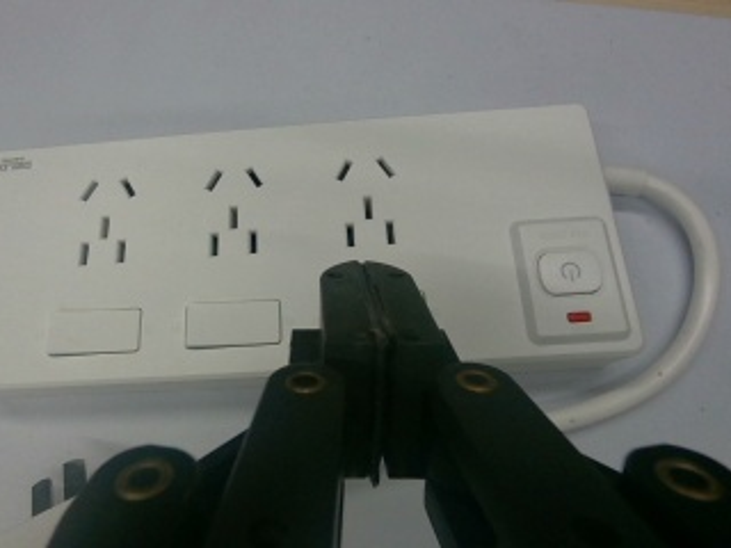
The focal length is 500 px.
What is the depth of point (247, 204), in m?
0.165
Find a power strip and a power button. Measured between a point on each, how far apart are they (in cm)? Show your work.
Power strip: at (156, 245), depth ≈ 16.3 cm
Power button: at (569, 272), depth ≈ 14.8 cm
Difference across the image ≈ 12.8 cm
Depth difference = 16.3 − 14.8 = 1.5 cm
Straight-line distance = √(difference across the image² + depth difference²) = √(12.8² + 1.5²) = 12.9 cm
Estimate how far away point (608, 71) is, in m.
0.200
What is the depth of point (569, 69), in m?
0.201
